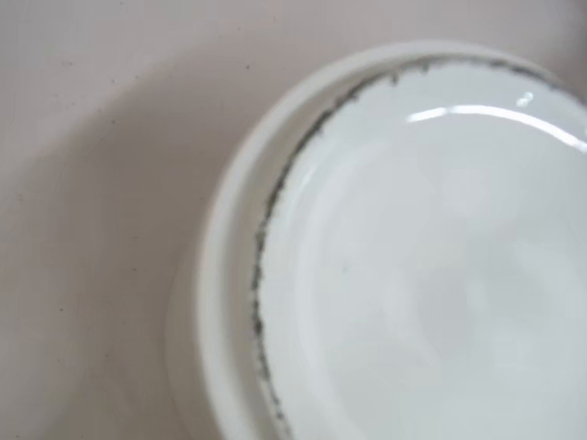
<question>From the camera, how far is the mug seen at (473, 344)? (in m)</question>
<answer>0.077 m</answer>
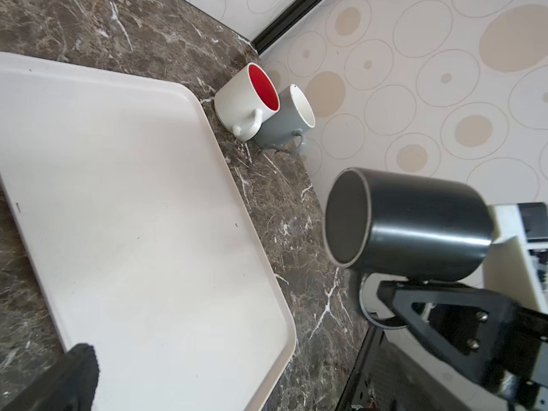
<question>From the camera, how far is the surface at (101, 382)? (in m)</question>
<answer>0.198 m</answer>
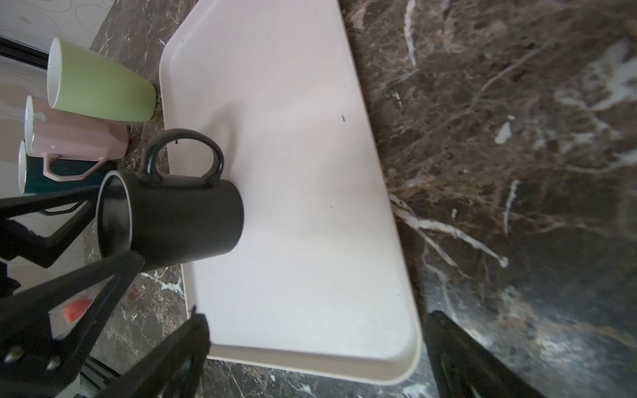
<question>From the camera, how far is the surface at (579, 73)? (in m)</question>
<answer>0.109 m</answer>
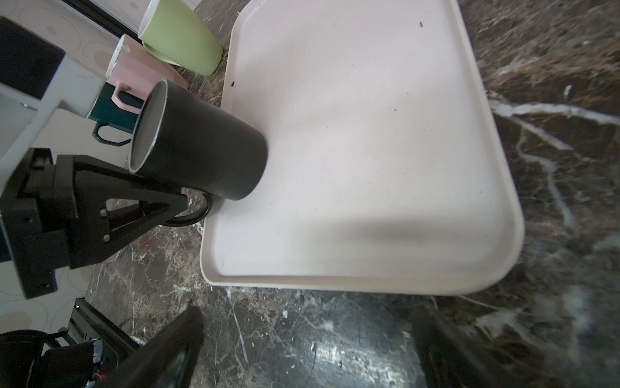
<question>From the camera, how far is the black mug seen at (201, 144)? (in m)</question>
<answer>0.185 m</answer>
